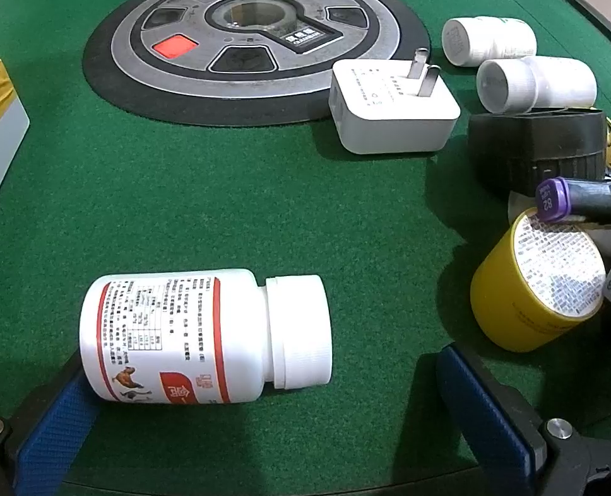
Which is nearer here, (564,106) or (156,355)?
(156,355)

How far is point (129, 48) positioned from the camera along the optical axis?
0.648ft

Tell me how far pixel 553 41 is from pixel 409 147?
24.3 centimetres

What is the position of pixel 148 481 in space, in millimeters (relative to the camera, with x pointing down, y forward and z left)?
(69, 92, 44)

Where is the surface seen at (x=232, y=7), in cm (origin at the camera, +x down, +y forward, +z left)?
(-16.4, 22.5, 4.7)

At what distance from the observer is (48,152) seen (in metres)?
0.153

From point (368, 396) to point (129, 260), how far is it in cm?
9.3

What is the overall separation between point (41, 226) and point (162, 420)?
0.094m

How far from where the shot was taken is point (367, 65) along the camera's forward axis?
0.152 m

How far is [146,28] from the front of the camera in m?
0.210

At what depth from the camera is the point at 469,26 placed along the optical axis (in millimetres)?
177

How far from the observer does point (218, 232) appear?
5.37 inches

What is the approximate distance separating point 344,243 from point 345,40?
140 mm

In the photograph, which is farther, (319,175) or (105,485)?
(319,175)

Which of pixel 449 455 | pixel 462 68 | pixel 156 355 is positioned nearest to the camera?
pixel 156 355

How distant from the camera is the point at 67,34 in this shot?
0.702 feet

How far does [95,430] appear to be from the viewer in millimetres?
97

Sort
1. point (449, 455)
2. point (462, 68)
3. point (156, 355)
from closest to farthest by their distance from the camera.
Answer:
point (156, 355)
point (449, 455)
point (462, 68)

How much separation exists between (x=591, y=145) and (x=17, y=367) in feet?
0.688

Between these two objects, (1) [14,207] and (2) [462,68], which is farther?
(2) [462,68]

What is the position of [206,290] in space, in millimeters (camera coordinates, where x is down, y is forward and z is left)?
(10, 88, 23)

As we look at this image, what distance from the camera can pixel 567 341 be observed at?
0.122 metres

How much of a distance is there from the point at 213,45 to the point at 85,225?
131 mm
